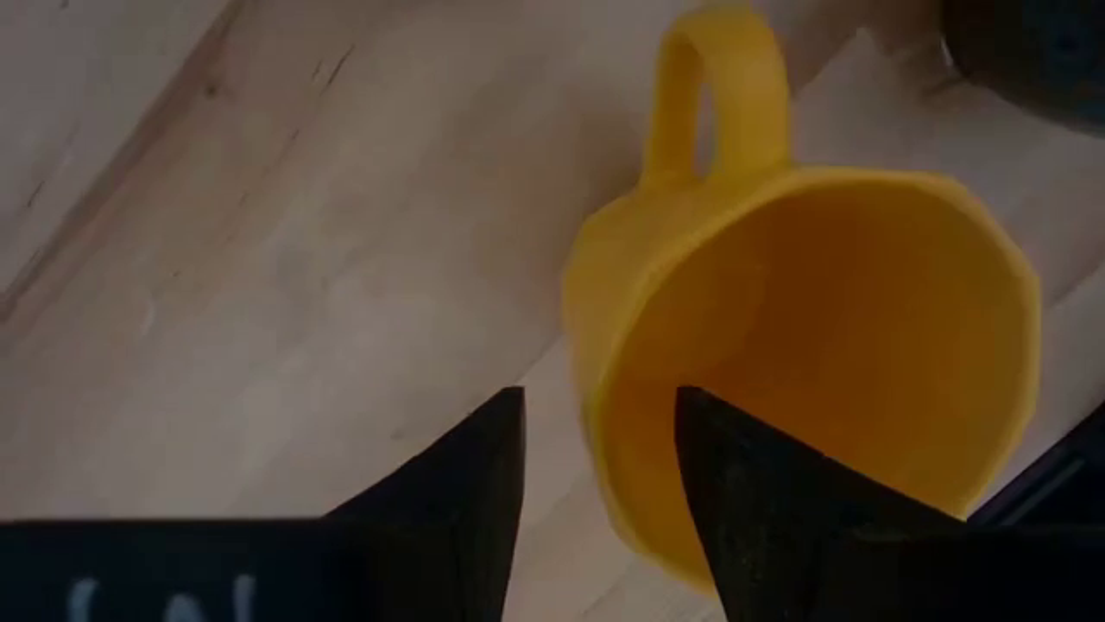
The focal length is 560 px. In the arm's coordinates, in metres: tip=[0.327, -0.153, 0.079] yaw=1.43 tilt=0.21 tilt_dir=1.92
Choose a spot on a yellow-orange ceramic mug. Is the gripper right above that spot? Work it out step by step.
Yellow-orange ceramic mug: pixel (819, 292)
Where the gripper would land: (541, 311)
Gap right in the image ≈ 0.067 m
Gap up in the image ≈ 0.014 m
Image right, in the arm's axes = (cos(yaw), sin(yaw)) = (cos(1.43), sin(1.43)) = (0.140, 0.990)
Image up, in the arm's axes = (-sin(yaw), cos(yaw)) = (-0.990, 0.140)
Move = gap right × image right + gap up × image up = 0.067 × (0.140, 0.990) + 0.014 × (-0.990, 0.140) = (-0.004, 0.068) m
New position = tip + move = (0.327, -0.153) + (-0.004, 0.068) = (0.323, -0.085) m
Length of the move = √((-0.004)² + 0.068²) = 0.068 m
Lined up (within 0.02 m)? 0.068 ≥ 0.02, so no
